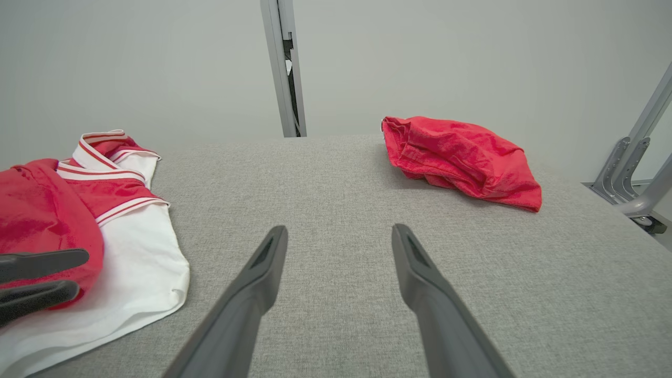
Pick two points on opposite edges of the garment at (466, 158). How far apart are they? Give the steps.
True size ≈ 15.8 cm
Opposite edges: (384, 135), (533, 177)
Apparent size = sqrt((533 - 384)^2 + (177 - 135)^2) = 155 px
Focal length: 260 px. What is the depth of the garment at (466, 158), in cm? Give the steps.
Distance from the camera = focal length * true size / apparent size = 260 * 15.8 / 155 = 26.5 cm
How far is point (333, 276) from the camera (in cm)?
19.5
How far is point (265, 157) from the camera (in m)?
0.365
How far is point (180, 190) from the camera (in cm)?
29.4
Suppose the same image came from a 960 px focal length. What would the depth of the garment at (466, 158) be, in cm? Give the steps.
Distance from the camera = focal length * true size / apparent size = 960 * 15.8 / 155 = 97.9 cm
